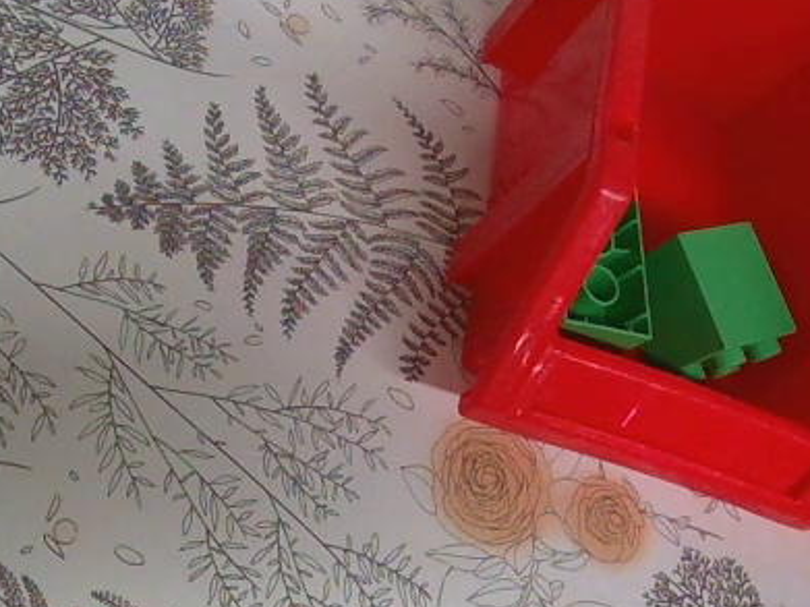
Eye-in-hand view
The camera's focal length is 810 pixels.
Operator: Any idea how wide the green lego @ column 719, row 307 is? Give it in centimeters. Roughly is fine.
Robot: 4 cm
Operator: Camera-to-green lego @ column 719, row 307 range? Give it in centimeters. Roughly is fine.
Robot: 24 cm
